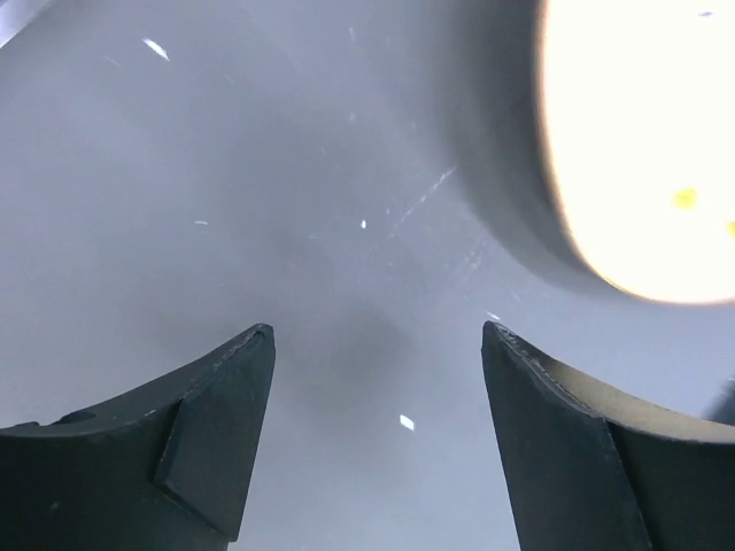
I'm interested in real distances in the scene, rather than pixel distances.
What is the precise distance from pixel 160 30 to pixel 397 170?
0.372 feet

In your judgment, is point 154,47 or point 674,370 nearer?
point 154,47

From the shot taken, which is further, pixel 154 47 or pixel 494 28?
pixel 494 28

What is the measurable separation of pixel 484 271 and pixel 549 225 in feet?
0.13

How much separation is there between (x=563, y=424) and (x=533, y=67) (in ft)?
0.61

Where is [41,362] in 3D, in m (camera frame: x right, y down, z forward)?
(-0.134, 0.035, 0.179)

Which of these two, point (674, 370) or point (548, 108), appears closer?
point (548, 108)

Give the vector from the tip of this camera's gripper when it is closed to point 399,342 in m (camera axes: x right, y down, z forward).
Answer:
(0.011, 0.011, 0.057)

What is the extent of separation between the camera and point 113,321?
183 millimetres

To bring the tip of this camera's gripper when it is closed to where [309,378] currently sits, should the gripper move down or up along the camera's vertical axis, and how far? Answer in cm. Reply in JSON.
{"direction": "down", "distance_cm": 2.6}

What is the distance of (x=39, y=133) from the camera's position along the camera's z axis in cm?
17.5

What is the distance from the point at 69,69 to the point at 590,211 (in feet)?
0.75

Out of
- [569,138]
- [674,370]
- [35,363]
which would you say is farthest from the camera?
[674,370]

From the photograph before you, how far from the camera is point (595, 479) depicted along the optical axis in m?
0.07

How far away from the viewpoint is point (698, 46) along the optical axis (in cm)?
21.1

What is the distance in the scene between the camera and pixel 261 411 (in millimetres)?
135

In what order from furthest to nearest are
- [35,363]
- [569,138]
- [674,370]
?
[674,370], [569,138], [35,363]

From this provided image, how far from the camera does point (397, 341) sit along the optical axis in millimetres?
206

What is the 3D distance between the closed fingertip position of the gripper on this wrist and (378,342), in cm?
5.6

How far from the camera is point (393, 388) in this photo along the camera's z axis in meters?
0.21

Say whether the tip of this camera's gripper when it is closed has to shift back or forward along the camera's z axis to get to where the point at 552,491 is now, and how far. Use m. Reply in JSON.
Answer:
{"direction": "back", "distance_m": 0.060}

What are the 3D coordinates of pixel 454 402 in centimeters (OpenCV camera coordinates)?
(3.8, 6.0, 21.2)

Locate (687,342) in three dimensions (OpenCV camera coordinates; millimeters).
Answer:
(167, 35, 235)

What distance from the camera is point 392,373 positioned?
206 millimetres

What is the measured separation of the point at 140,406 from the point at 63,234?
0.438 ft

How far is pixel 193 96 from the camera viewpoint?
185 mm

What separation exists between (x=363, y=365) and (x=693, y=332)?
0.18 meters
